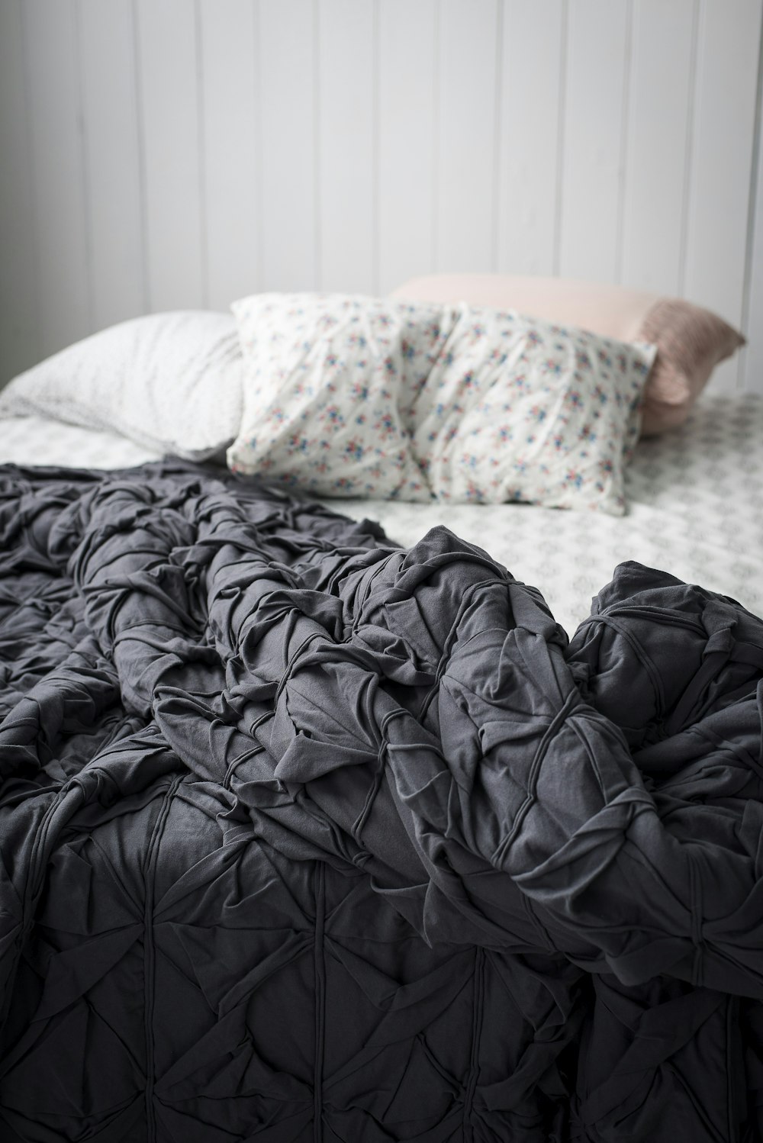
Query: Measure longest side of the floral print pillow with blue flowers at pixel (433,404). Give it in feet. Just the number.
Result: 1.9
